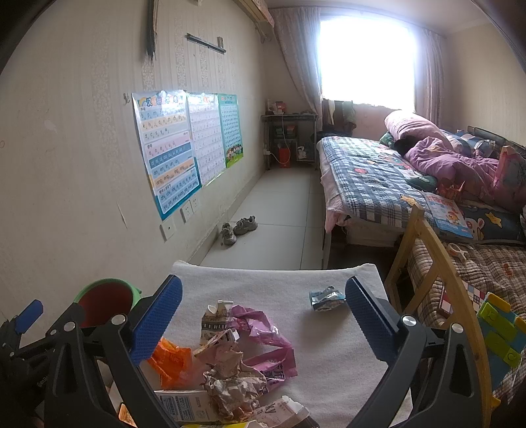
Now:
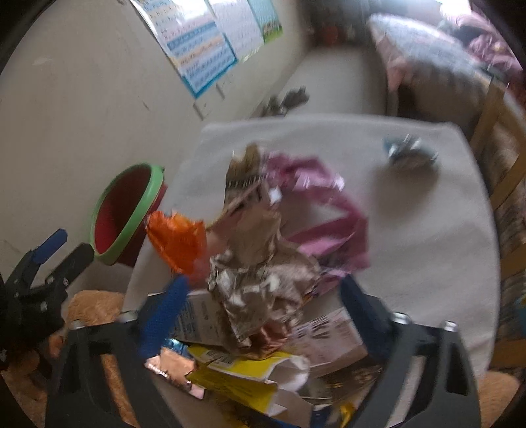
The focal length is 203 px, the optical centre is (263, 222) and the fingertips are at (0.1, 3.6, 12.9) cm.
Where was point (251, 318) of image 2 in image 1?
[234, 401]
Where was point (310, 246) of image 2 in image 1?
[259, 366]
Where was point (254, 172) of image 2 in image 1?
[223, 321]
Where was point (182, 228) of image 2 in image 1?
[172, 350]
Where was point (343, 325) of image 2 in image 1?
[284, 404]
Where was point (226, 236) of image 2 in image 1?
[204, 360]
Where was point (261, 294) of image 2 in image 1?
[239, 390]
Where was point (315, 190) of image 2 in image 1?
[261, 336]
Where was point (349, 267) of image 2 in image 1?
[284, 376]
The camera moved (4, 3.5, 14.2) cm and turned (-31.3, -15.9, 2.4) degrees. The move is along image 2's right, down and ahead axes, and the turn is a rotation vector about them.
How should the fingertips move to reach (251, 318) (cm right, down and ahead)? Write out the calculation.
Match in image 1: (234, 401)
Lens distortion: too large to triangulate
Depth by eye ~ 12.7 cm
Right of the camera ~ -0.8 cm
Down from the camera ~ 6.5 cm
Offset = (right, down, depth) - fingertips = (-0.8, 6.5, 12.7) - (0.1, 3.6, 12.9) = (-0.9, 2.9, -0.2) cm
Would the fingertips close on that exact spot? no
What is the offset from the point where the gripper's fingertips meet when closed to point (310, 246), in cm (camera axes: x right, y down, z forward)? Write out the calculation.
Match in image 1: (259, 366)
Lens distortion: too large to triangulate
Depth by eye ~ 17.7 cm
Right of the camera = (x - centre x) * depth / focal length = (310 - 263) * 17.7 / 203 = 4.1 cm
Down from the camera = (y - centre y) * depth / focal length = (246 - 222) * 17.7 / 203 = 2.1 cm
Offset = (right, down, depth) - fingertips = (4.1, 2.1, 17.7) - (0.1, 3.6, 12.9) = (4.0, -1.5, 4.8) cm
Would the fingertips close on that exact spot? no
